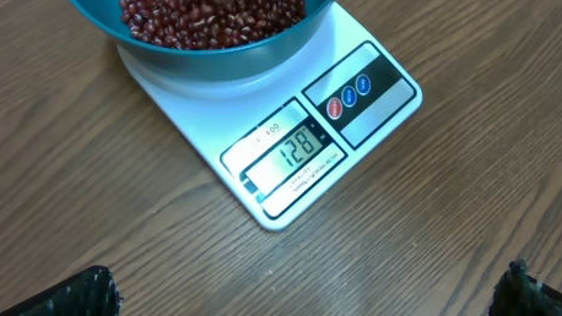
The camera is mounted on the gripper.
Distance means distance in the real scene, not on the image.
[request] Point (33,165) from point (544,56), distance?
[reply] 0.398 meters
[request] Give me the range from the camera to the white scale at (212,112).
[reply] 0.272 meters
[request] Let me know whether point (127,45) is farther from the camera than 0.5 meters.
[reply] nope
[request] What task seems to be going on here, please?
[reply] It looks like dark red beans are being weighed on a digital kitchen scale.
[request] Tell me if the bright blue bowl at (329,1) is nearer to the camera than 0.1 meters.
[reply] nope
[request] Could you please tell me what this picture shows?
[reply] A teal bowl of small dark red beans sits on a white digital kitchen scale on a brown wooden surface, with black gripper tips at the lower corners.
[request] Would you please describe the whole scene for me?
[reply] A white digital scale rests at an angle on a brown wood-grain surface, with a teal bowl of small, dark red beans on top of it. The scale's display reads 128, and its control panel has one red button and two blue ones. Dark gripper tips can be seen at the bottom left and bottom right corners.
